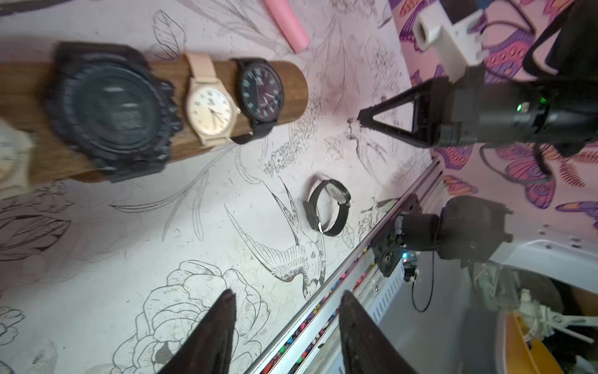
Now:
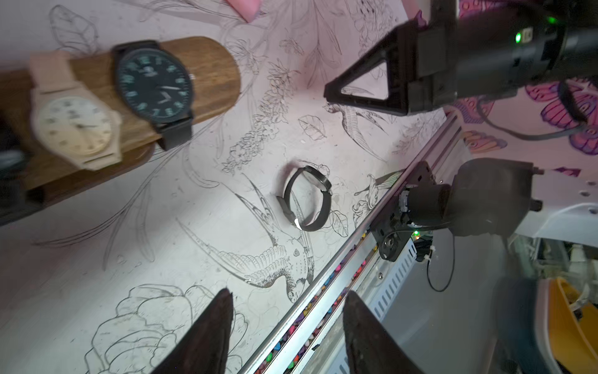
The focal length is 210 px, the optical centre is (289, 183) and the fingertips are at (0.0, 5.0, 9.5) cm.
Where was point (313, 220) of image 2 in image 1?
[329, 228]
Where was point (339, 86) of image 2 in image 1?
[372, 115]
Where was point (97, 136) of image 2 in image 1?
[220, 121]
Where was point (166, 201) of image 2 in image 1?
[218, 188]
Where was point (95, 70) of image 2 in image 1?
[225, 72]
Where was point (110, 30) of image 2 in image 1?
[195, 37]
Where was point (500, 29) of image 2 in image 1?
[506, 99]
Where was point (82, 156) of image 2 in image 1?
[207, 134]
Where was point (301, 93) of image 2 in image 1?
[327, 118]
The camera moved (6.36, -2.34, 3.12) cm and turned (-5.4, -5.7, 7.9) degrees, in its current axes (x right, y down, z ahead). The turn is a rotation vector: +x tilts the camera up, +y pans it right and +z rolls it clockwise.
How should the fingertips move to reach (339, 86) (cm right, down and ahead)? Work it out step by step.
Same point in image 1: (372, 115)
Lens distortion: small
With the camera's turn undone = (372, 115) rotated by (5.4, 5.7, -7.9) degrees = (388, 75)
Disparity in x = 388 - 339 = 49 px
Pixels from centre = 388 - 289 = 99 px
Depth = (focal length * move right - pixels from centre * move ahead) / disparity = (210 * 6.36 - 99 * 3.12) / 49 = (1335.6 - 308.88) / 49 = 1026.72 / 49 = 21.0 cm
Right of the camera ≈ 5.0 cm
Down from the camera ≈ -9.1 cm
Offset = (right, down, depth) - fingertips = (5.0, -9.1, 21.0) - (0.0, 5.0, 9.5) = (5.0, -14.1, 11.5) cm
Between the fingers? no
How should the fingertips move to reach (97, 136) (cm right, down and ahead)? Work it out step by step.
Same point in image 1: (220, 121)
Lens distortion: small
With the camera's turn undone = (220, 121) rotated by (5.4, 5.7, -7.9) degrees = (232, 110)
Disparity in x = 232 - 97 = 135 px
Pixels from centre = 232 - 289 = -57 px
Depth = (focal length * move right - pixels from centre * move ahead) / disparity = (210 * 6.36 - (-57) * 3.12) / 135 = (1335.6 - (-177.84)) / 135 = 1513.44 / 135 = 11.2 cm
Right of the camera = (x - centre x) * depth / focal length = (97 - 289) * 11.2 / 210 = -10.2 cm
Down from the camera = (y - centre y) * depth / focal length = (136 - 183) * 11.2 / 210 = -2.5 cm
Offset = (right, down, depth) - fingertips = (-10.2, -2.5, 11.2) - (0.0, 5.0, 9.5) = (-10.2, -7.5, 1.7) cm
Between the fingers? no
